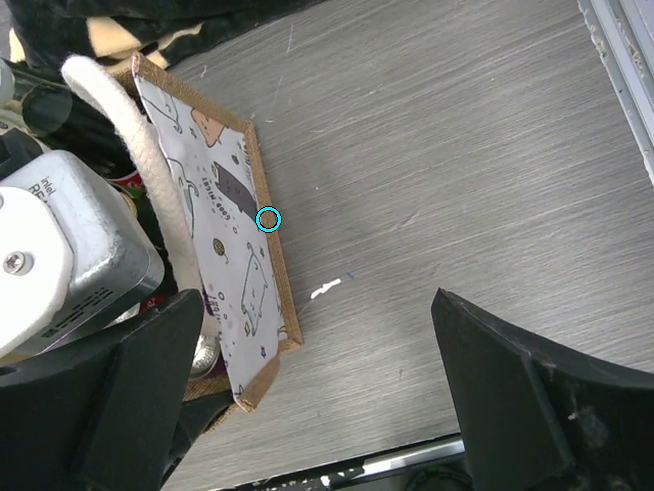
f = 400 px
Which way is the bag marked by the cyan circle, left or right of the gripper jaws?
left
